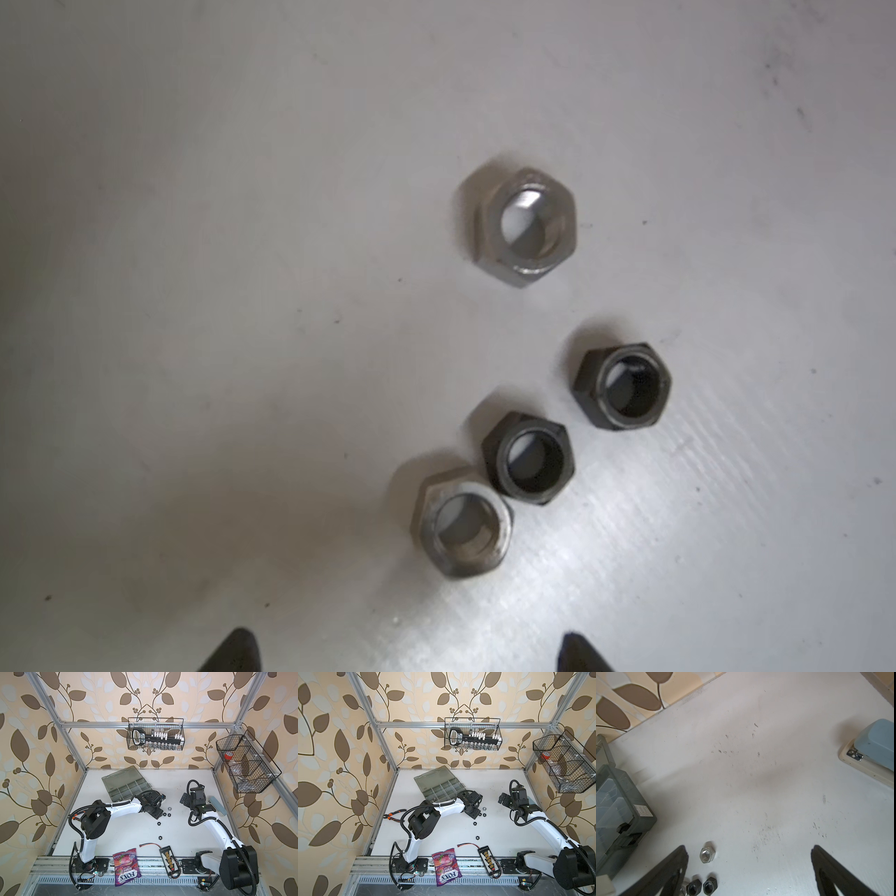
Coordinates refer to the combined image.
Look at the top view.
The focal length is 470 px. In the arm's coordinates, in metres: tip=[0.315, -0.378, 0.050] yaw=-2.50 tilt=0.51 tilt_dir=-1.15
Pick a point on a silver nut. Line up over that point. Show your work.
Silver nut: pixel (462, 524)
Where the gripper would land: (396, 599)
Offset right in the image ≈ 0.017 m
Offset up in the image ≈ 0.019 m
Image right, in the arm's axes = (cos(yaw), sin(yaw)) = (cos(-2.50), sin(-2.50)) = (-0.801, -0.598)
Image up, in the arm's axes = (-sin(yaw), cos(yaw)) = (0.598, -0.801)
Move = offset right * image right + offset up * image up = 0.017 * (-0.801, -0.598) + 0.019 * (0.598, -0.801) = (-0.002, -0.025) m
New position = tip + move = (0.315, -0.378) + (-0.002, -0.025) = (0.313, -0.403) m
Length of the move = sqrt((-0.002)^2 + (-0.025)^2) = 0.025 m
Lined up to begin with (within 0.02 m)? 0.025 >= 0.02, so no
